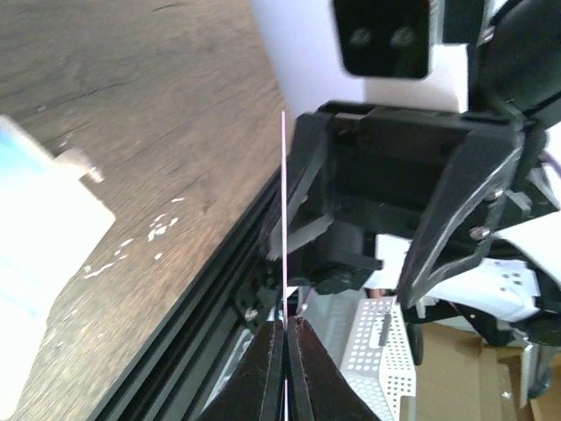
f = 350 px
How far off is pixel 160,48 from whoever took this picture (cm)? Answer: Close to 36.8 cm.
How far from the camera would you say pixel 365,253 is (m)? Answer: 0.394 m, roughly.
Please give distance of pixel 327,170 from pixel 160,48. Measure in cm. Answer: Approximately 28.1 cm.
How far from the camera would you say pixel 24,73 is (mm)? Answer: Maybe 247 mm.
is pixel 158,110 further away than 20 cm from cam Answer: yes
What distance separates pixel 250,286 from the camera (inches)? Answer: The depth is 16.9 in.
